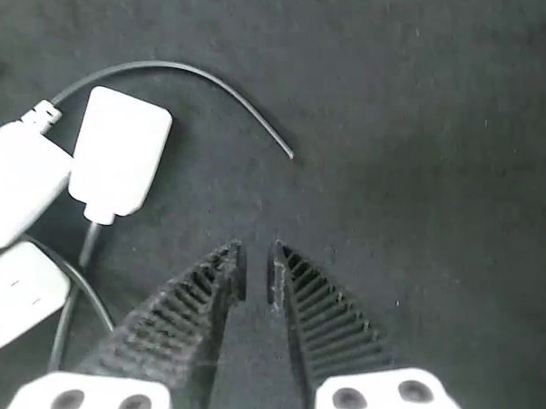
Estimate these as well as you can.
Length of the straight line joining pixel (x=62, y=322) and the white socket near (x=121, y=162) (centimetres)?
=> about 8.3 centimetres
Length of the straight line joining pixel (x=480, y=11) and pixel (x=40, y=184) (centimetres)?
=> about 19.9 centimetres
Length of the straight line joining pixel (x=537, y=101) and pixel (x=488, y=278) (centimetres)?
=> about 8.1 centimetres
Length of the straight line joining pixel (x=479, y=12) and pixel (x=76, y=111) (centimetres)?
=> about 18.5 centimetres
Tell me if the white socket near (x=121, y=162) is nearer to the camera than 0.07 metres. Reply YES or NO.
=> NO
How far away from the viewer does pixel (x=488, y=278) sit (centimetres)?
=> about 18.6 centimetres
